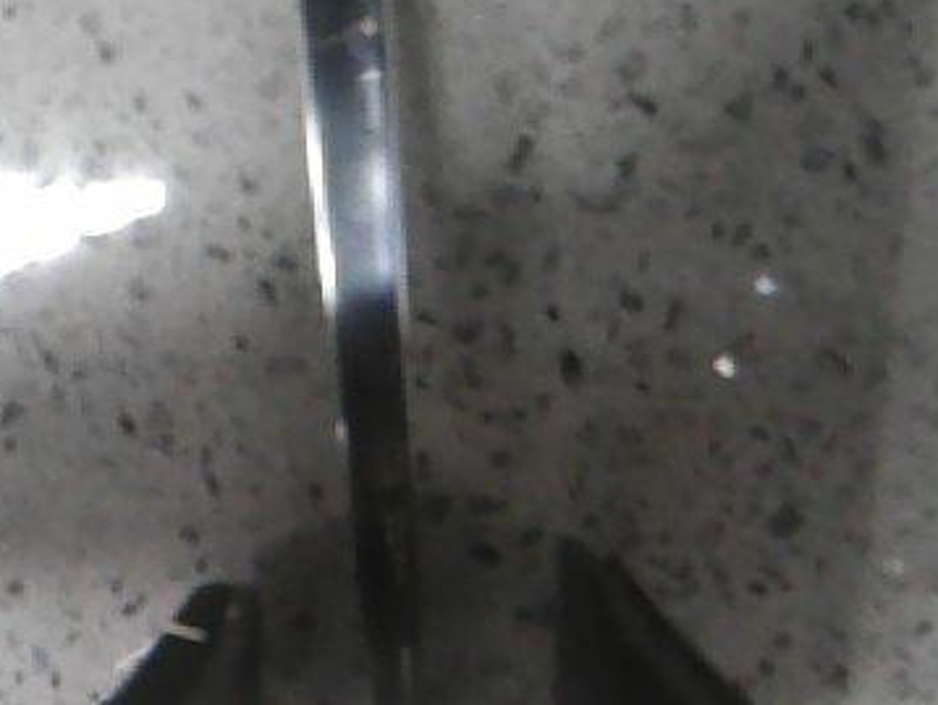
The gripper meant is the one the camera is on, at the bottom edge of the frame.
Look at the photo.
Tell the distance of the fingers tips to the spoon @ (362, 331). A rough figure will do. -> 3 centimeters away.
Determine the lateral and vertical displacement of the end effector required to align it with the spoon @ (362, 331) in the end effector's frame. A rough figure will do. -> It's 1 centimeter left and 3 centimeters up in the gripper's frame.
